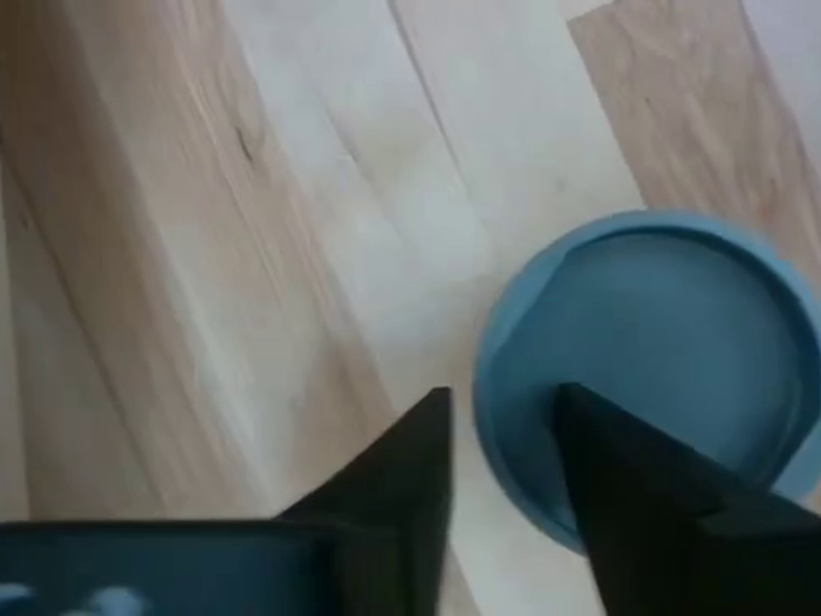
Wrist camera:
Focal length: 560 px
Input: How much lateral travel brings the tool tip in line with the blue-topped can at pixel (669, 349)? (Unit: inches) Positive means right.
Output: +1.3
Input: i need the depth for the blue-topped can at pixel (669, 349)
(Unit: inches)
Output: 4.4
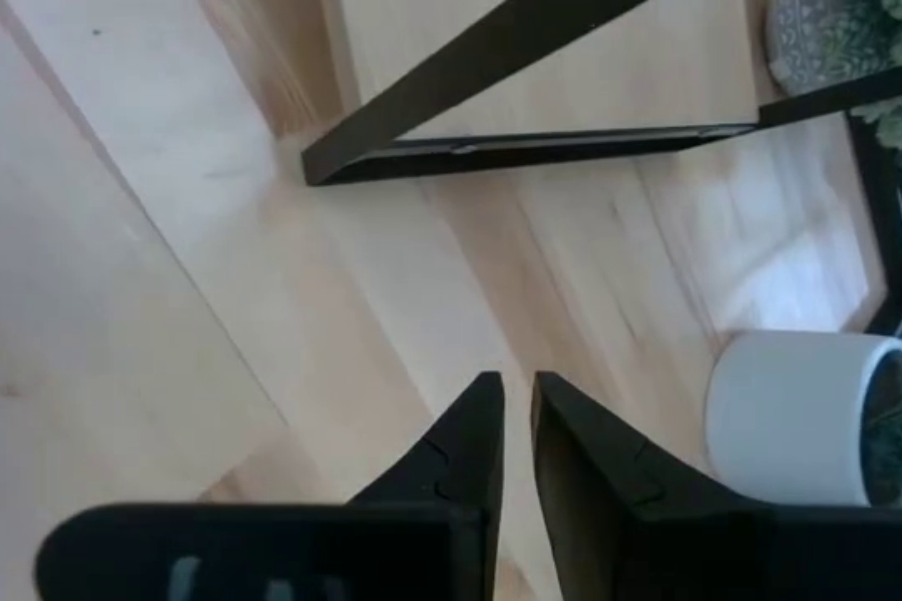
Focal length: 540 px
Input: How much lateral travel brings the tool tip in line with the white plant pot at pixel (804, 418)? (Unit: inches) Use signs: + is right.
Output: +5.9
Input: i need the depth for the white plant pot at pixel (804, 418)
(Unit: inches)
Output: 10.0
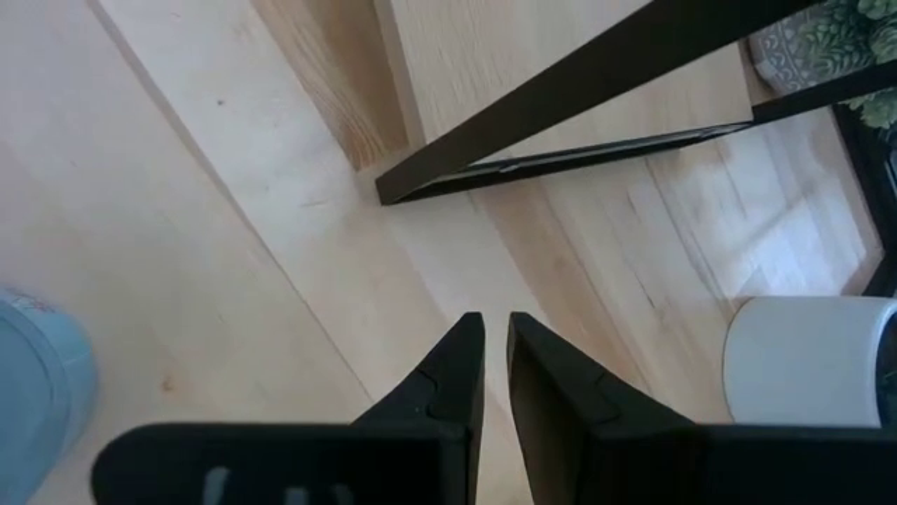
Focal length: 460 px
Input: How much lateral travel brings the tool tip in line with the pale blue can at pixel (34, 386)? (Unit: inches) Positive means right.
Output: -4.3
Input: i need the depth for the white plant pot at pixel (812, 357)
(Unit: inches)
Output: 9.6
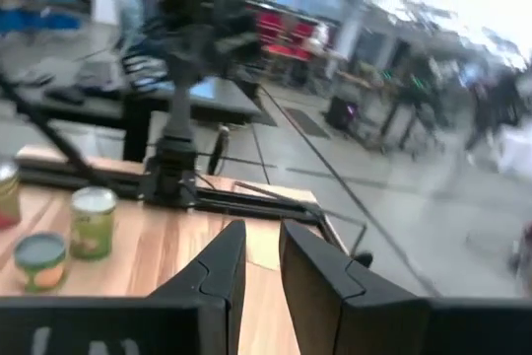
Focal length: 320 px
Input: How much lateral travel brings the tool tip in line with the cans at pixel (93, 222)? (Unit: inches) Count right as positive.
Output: -8.7
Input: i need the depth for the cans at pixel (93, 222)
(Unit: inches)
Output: 18.8
